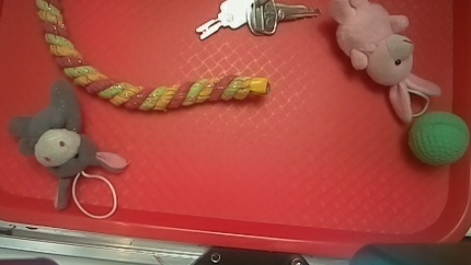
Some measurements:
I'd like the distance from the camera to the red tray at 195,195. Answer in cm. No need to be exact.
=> Close to 28 cm.
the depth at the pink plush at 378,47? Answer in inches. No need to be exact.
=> 10 in or so.
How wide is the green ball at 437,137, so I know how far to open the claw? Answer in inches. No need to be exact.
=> roughly 2 in
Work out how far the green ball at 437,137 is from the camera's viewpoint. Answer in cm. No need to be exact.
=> Estimated at 26 cm.
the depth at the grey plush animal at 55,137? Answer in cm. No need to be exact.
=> Around 25 cm.
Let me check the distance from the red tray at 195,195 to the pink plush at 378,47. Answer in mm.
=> Just about 177 mm.
